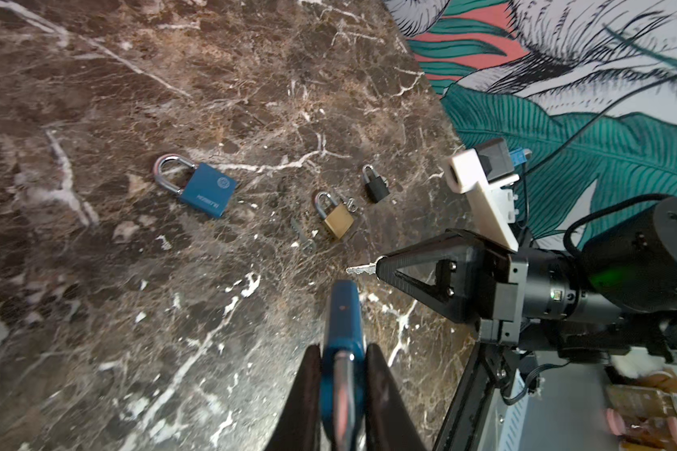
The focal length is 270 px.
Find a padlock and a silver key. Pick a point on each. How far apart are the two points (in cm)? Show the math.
Padlock: at (208, 190), depth ≈ 23.3 cm
Silver key: at (367, 271), depth ≈ 32.6 cm
Offset in the image plane ≈ 16.8 cm
Depth offset = 32.6 − 23.3 = 9.3 cm
Total distance = √(offset in the image plane² + depth offset²) = √(16.8² + 9.3²) = 19.2 cm
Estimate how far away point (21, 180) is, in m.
0.18
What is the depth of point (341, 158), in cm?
36.4
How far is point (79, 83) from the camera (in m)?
0.21
